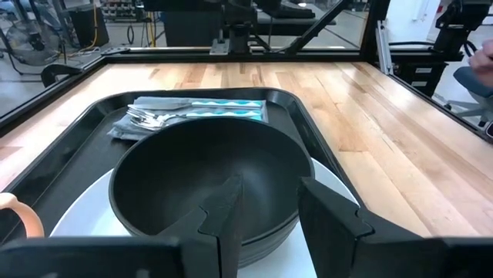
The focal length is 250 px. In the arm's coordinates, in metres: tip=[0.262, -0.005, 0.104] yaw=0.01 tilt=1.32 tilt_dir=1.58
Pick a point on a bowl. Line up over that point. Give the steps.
Bowl: at (201, 177)
Where the gripper would land: below the image
Gap right in the image ≈ -0.059 m
Gap up in the image ≈ 0.114 m
Image right, in the arm's axes = (cos(yaw), sin(yaw)) = (cos(0.01), sin(0.01)) = (1.000, 0.010)
Image up, in the arm's axes = (-sin(yaw), cos(yaw)) = (-0.010, 1.000)
Move = gap right * image right + gap up * image up = -0.059 * (1.000, 0.010) + 0.114 * (-0.010, 1.000) = (-0.060, 0.113) m
Target = tip + move = (0.262, -0.005) + (-0.060, 0.113) = (0.202, 0.108) m
Length of the move = sqrt((-0.060)^2 + 0.113^2) = 0.128 m
Lined up before moving (within 0.02 m)? 0.128 >= 0.02, so no
